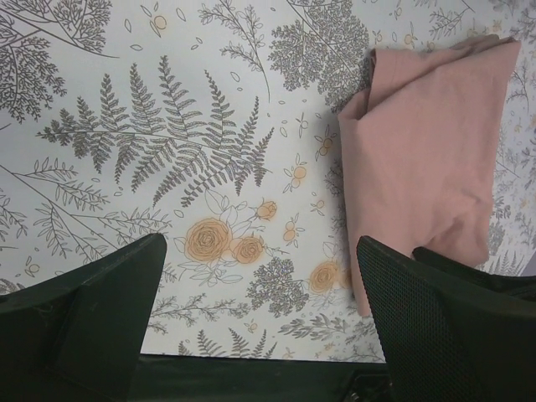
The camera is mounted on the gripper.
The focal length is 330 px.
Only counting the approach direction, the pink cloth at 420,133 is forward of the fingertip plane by 16 cm.
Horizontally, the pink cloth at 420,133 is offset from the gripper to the right.
